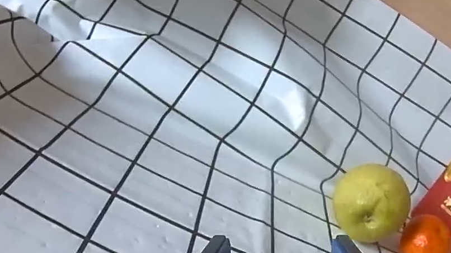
- If the photo were rotated 360 degrees, which side would the green pear end up on, right or left?
- right
- Is the green pear neither left of the centre nor in the exact middle of the photo?
- yes
